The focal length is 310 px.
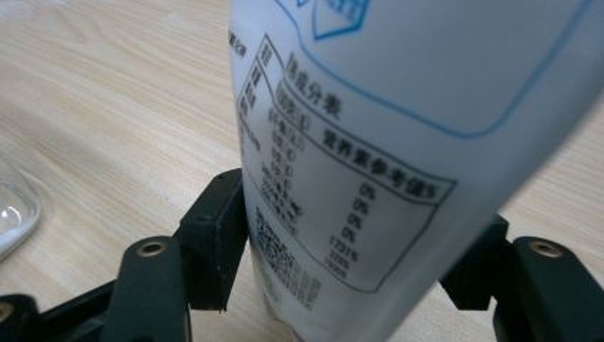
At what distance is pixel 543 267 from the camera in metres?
0.061

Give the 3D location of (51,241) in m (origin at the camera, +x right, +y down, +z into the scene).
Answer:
(-0.112, 0.032, 0.138)

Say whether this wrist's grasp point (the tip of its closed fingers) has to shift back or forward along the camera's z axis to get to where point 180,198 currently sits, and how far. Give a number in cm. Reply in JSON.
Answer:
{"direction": "forward", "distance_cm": 4.7}

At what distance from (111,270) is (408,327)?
0.129 metres

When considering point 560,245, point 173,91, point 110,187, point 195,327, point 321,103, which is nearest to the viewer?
point 321,103

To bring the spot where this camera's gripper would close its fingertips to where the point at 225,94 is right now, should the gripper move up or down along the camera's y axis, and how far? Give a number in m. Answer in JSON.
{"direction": "up", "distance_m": 0.060}

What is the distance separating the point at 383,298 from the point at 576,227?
0.186 metres

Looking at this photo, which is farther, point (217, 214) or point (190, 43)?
point (190, 43)

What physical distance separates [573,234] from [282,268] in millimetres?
190

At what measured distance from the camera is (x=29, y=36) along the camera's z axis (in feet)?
0.788

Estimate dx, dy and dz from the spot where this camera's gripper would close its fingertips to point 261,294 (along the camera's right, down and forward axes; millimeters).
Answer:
(-26, 47, 21)

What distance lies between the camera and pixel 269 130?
51mm

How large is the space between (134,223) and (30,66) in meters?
0.163

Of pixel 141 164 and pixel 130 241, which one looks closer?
pixel 130 241

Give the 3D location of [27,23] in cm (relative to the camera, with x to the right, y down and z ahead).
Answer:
(-22.4, -12.0, 25.2)

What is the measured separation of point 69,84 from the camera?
208 millimetres

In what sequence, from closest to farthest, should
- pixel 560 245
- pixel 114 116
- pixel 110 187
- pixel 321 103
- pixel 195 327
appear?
pixel 321 103
pixel 560 245
pixel 195 327
pixel 110 187
pixel 114 116

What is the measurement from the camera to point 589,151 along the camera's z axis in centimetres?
22.7

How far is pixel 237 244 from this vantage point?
0.082 m

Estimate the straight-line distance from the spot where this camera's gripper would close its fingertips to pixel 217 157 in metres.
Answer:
0.091

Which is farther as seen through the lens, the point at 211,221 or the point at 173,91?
the point at 173,91

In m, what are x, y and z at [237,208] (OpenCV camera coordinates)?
(-0.017, 0.010, 0.082)

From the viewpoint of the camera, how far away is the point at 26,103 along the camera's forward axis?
19.2 cm

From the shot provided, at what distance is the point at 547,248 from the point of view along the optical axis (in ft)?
0.219

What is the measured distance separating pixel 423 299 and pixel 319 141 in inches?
4.92

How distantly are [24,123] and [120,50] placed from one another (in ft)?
0.304

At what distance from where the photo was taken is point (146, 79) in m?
0.222
